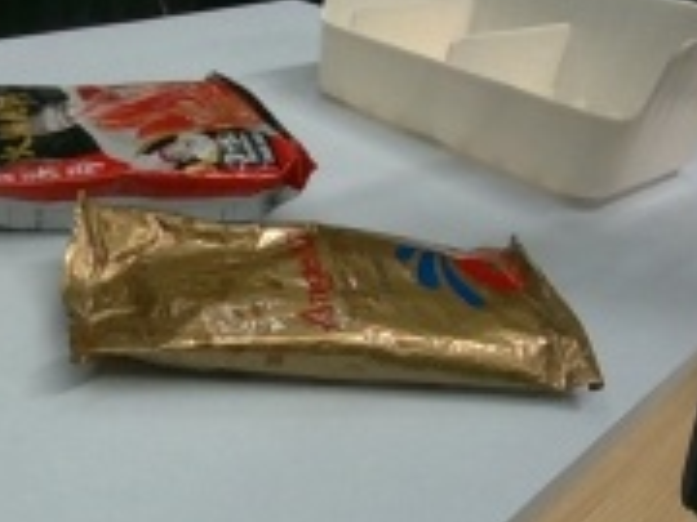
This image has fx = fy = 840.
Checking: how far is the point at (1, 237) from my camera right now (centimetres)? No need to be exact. 35
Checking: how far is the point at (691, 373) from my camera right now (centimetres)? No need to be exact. 37
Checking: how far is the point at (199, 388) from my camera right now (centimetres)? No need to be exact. 28
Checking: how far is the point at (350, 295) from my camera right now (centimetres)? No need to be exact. 31
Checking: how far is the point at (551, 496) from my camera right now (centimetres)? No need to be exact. 29
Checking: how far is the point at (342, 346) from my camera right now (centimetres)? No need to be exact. 29
